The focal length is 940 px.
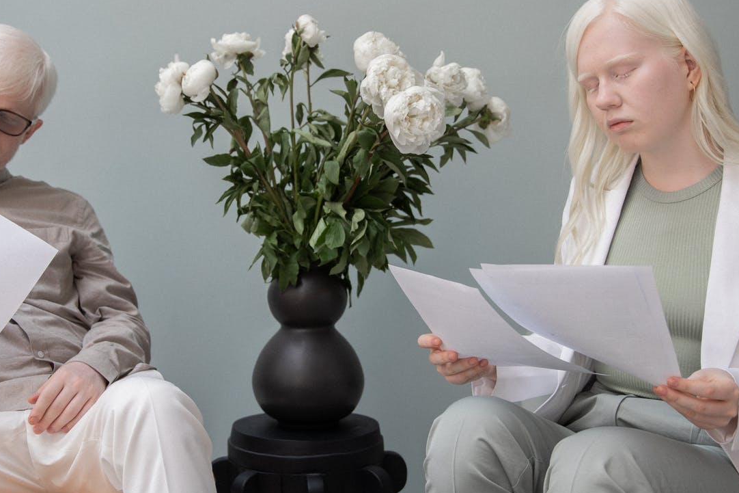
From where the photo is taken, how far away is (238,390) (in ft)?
8.10

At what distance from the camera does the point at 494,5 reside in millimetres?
2437

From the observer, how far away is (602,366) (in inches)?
66.2

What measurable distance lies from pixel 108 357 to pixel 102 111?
3.18ft

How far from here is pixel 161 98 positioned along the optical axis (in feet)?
5.87

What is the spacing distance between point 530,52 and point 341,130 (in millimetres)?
809

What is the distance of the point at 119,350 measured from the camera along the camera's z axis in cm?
170

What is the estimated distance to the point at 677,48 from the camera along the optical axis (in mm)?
1586

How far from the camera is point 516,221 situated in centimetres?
246

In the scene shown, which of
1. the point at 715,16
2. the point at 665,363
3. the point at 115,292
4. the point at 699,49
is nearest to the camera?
the point at 665,363

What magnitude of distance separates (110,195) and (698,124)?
58.6 inches

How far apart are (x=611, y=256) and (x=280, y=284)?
627mm

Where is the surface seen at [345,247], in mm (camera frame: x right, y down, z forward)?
(-47, 1, 1790)

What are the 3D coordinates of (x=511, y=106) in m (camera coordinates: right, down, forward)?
(0.37, -0.36, 2.46)

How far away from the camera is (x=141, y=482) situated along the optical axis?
150 centimetres

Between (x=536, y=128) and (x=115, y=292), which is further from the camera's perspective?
(x=536, y=128)

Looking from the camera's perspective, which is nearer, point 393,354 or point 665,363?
point 665,363

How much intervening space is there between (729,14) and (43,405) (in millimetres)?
1893

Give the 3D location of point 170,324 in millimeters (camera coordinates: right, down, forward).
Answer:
(-527, 206, 2456)

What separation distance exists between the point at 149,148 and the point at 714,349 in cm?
153

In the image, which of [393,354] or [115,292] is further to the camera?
[393,354]

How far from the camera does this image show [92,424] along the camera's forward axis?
1549 millimetres

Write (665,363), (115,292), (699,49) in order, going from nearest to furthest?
1. (665,363)
2. (699,49)
3. (115,292)
